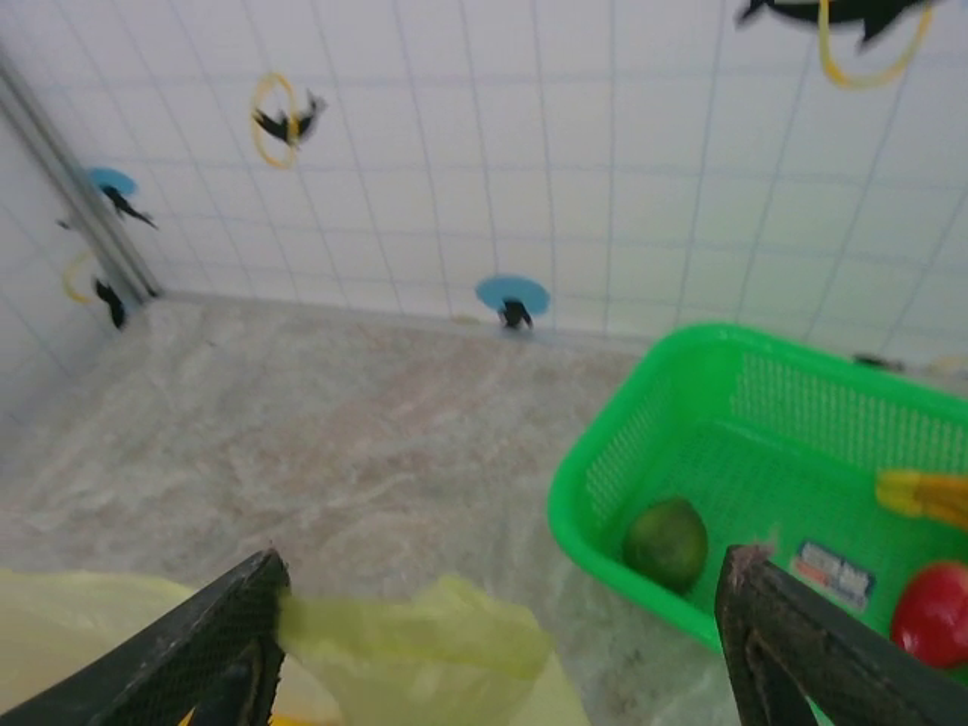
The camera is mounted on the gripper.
(1) To nest the green fruit @ 667,543 onto the red fruit @ 929,626, which horizontal direction must the green fruit @ 667,543 move as the camera sees it: right or left?
Solution: right
(2) If the photo were cut vertically halfway between the green fruit @ 667,543 and the red fruit @ 929,626, would the red fruit @ 929,626 be on the left or right piece?
Solution: right
